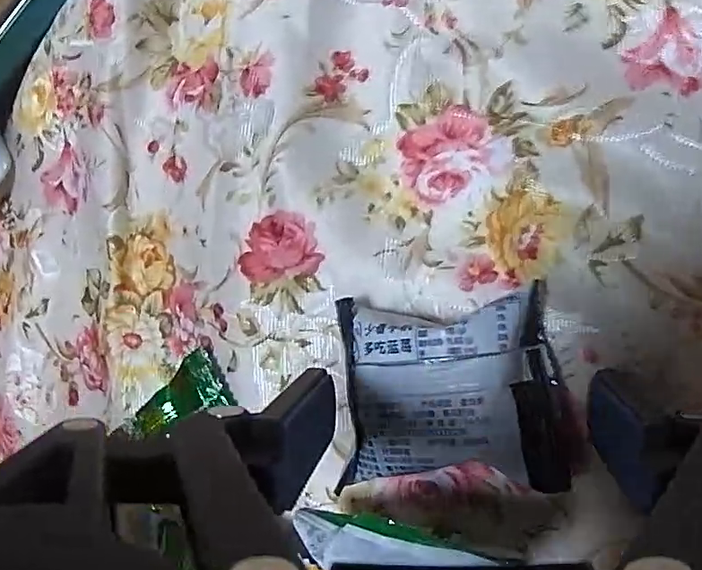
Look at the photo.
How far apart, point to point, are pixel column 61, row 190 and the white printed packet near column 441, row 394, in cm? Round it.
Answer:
17 cm
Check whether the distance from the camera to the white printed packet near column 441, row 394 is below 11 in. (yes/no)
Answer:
yes
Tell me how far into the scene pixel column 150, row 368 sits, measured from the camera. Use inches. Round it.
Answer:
9 in
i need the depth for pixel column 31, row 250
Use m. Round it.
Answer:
0.25 m
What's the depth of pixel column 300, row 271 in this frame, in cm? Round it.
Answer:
19 cm
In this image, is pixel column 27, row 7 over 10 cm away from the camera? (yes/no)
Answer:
yes
